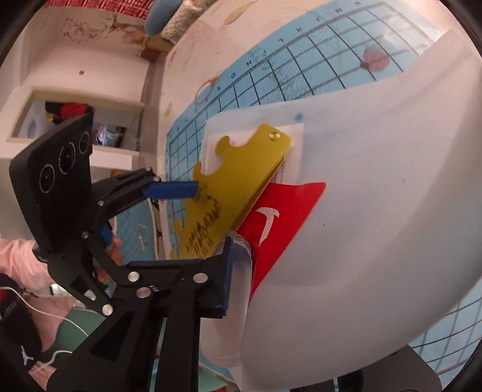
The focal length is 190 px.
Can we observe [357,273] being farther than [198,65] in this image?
No

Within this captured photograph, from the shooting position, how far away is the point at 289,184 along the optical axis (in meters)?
0.13

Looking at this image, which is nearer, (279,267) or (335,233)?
(335,233)

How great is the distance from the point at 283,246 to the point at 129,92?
2.92m

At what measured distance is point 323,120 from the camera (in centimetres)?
11.0

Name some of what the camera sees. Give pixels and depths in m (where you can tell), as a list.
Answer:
- gold crown (234, 187)
- white bag (376, 210): 0.087 m

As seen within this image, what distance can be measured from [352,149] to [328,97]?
4.3 cm

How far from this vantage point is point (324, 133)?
0.362 ft

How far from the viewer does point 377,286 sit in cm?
8.0

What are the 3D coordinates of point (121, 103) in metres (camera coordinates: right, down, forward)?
(-1.669, -1.265, 1.871)

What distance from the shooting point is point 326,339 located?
0.311 feet

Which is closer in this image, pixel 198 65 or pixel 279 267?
pixel 279 267

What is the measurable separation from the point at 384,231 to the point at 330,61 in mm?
126

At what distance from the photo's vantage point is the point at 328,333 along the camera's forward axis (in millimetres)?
94

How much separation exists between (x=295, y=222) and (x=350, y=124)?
0.07 m

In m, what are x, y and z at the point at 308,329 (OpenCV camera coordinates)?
(0.048, 0.098, 0.105)

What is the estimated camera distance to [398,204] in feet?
0.25

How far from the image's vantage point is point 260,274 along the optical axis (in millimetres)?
135
